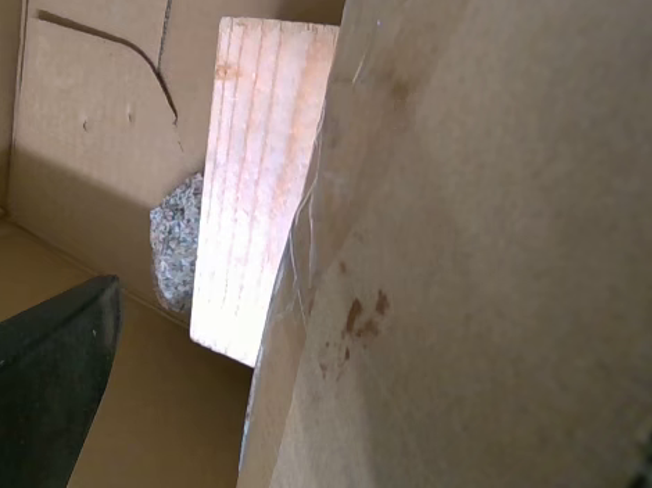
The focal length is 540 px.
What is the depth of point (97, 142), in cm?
27.4
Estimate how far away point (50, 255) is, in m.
0.30
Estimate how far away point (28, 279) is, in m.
0.28
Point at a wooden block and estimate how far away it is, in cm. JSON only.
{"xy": [275, 64], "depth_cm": 17.5}
